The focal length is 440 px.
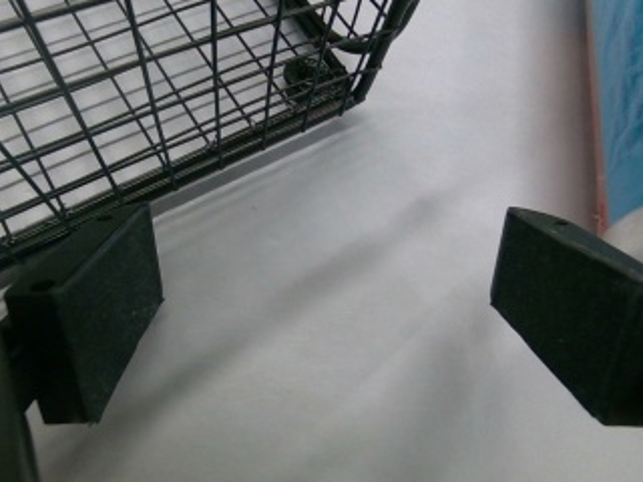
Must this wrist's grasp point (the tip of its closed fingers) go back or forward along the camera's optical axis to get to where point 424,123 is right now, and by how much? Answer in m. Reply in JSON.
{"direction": "forward", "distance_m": 0.025}

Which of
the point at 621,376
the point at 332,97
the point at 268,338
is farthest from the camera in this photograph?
the point at 332,97

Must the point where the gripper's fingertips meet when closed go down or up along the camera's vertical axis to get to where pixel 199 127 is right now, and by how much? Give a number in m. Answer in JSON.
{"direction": "up", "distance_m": 0.031}

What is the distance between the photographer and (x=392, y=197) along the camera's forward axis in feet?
0.41

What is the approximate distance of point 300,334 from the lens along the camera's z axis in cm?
10.6

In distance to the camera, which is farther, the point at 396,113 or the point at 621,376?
the point at 396,113

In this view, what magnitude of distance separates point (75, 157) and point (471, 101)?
0.391 feet

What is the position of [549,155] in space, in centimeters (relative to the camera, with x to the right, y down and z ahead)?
(7.2, -2.7, 14.3)

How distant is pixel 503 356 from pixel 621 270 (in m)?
0.05

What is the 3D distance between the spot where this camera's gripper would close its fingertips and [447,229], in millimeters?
34

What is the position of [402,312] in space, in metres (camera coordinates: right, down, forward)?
(0.021, 0.018, 0.113)

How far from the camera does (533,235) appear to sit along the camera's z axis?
85 mm

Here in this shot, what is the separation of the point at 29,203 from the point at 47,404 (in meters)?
0.04

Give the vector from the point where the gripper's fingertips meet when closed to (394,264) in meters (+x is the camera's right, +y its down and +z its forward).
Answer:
(0.016, 0.004, 0.006)

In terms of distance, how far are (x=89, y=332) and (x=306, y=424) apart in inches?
2.20

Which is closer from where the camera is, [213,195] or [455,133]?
[213,195]

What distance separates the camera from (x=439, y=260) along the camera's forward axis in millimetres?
121

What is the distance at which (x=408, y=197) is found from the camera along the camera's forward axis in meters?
0.13

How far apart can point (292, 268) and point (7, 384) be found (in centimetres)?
7.3

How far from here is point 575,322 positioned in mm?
74

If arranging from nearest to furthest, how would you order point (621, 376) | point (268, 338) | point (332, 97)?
1. point (621, 376)
2. point (268, 338)
3. point (332, 97)

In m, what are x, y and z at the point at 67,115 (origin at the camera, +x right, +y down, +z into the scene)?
(-0.069, -0.034, 0.114)

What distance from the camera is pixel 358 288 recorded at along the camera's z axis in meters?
0.11

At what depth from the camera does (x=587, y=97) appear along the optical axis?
15.6 centimetres

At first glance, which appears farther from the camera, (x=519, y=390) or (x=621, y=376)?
(x=519, y=390)

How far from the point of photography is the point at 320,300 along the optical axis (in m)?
0.11

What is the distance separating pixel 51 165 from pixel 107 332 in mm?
63
